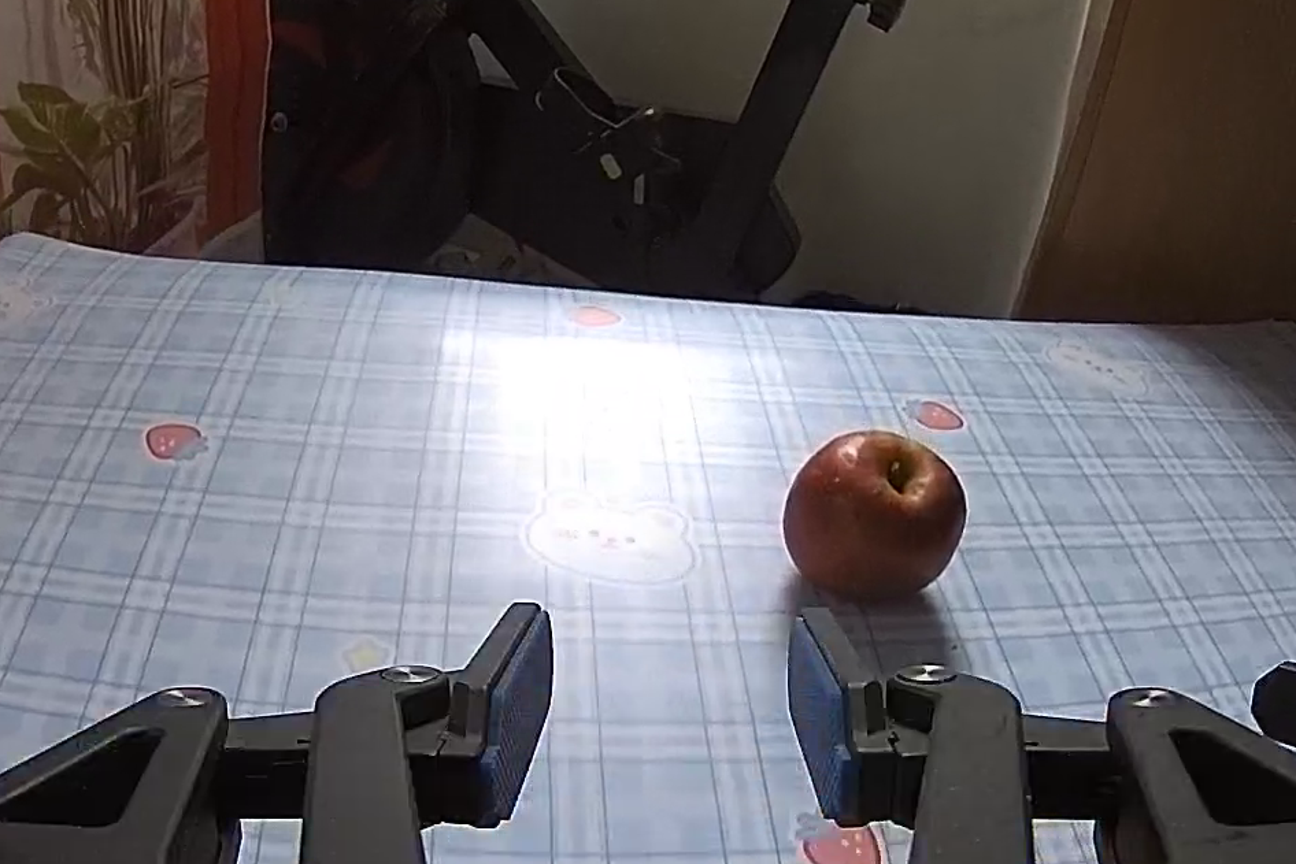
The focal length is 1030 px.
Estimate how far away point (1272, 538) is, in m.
0.437
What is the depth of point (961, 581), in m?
0.396
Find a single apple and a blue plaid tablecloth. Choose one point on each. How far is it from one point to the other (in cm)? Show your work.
Single apple: pixel (876, 511), depth ≈ 34.8 cm
Blue plaid tablecloth: pixel (140, 529), depth ≈ 35.4 cm
Offset across the image ≈ 27.3 cm
Depth offset = 35.4 - 34.8 = 0.6 cm
Distance = √(offset across the image² + depth offset²) = √(27.3² + 0.6²) = 27.3 cm
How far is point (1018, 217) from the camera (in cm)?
132.5
